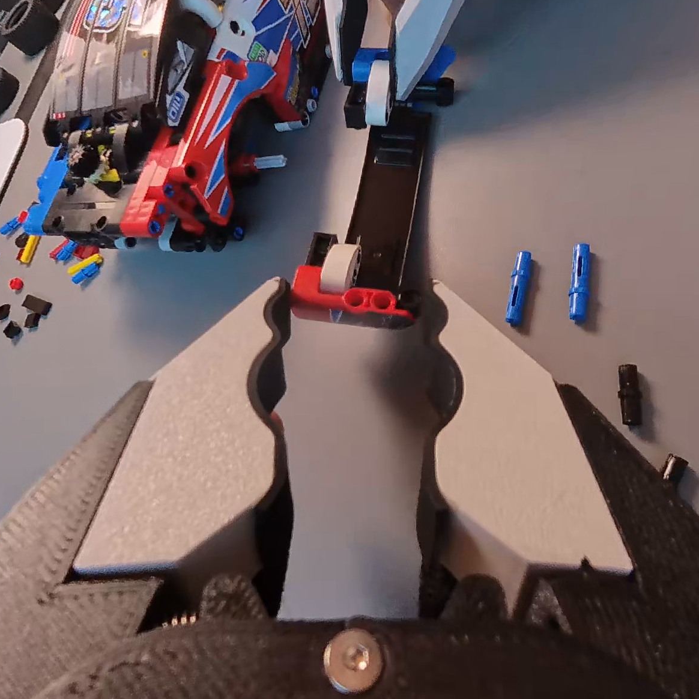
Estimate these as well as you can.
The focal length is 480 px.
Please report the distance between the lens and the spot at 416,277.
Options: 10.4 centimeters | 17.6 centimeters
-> 17.6 centimeters
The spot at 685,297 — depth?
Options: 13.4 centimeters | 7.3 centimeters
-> 13.4 centimeters
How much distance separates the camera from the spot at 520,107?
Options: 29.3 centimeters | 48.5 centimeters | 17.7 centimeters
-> 17.7 centimeters
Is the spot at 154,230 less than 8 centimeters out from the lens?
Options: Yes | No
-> No
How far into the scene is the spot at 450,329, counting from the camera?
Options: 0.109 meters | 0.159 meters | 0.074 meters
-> 0.109 meters
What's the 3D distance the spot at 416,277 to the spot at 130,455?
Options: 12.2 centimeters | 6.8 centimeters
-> 12.2 centimeters
